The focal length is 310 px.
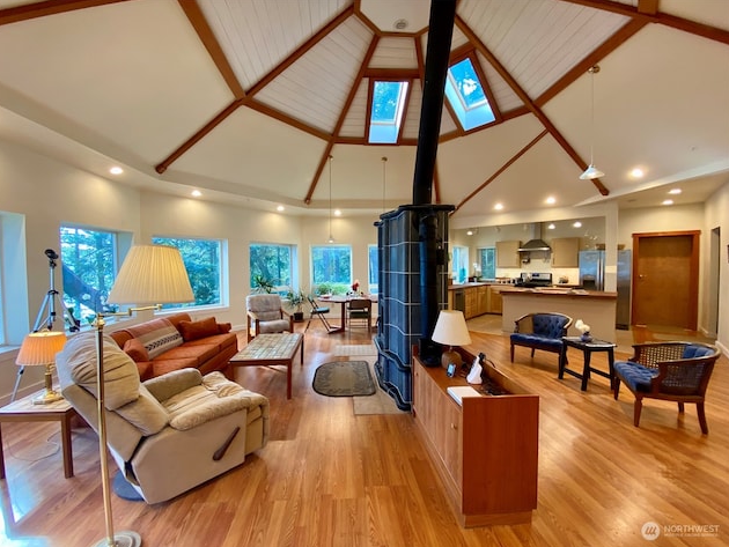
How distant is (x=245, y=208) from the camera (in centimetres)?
693

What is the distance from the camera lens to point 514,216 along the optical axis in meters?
7.36

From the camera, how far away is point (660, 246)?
22.2 feet

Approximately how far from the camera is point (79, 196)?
4.11m

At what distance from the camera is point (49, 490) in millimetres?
2048

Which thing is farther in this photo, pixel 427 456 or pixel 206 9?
pixel 206 9

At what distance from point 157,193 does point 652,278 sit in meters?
10.4

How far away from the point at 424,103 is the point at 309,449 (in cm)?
323

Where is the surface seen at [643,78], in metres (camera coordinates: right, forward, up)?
(3.19, 3.54, 2.24)

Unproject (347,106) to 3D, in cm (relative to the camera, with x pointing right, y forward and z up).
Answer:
(-27, 500, 271)

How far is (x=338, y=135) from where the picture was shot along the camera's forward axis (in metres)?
5.58

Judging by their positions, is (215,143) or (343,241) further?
(343,241)

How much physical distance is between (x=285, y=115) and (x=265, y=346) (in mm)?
3523

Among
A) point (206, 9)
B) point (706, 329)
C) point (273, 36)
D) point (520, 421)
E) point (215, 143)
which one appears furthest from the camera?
point (706, 329)

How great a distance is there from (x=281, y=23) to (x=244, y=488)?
441 cm

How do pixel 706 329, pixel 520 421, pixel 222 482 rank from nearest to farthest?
pixel 520 421 < pixel 222 482 < pixel 706 329

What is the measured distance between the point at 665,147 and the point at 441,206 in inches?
153

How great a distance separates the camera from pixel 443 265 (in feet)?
10.00

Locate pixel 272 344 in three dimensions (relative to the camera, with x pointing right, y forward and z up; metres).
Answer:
(-1.23, 4.09, -0.94)

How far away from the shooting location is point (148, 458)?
6.11 ft

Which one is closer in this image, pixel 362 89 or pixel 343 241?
pixel 362 89

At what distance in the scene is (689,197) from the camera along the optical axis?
5.83m

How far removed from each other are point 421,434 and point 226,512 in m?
1.59
